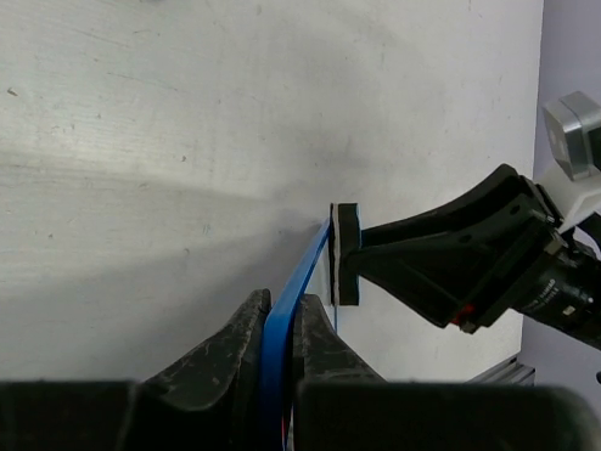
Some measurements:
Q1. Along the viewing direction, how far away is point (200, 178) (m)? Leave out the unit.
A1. 0.297

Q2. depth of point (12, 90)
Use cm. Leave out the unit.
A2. 21.9

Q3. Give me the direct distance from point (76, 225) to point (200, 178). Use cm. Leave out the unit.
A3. 8.1

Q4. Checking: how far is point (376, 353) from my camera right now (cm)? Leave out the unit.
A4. 45.7

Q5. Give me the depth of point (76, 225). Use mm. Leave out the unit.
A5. 242

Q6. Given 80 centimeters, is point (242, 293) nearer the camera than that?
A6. yes

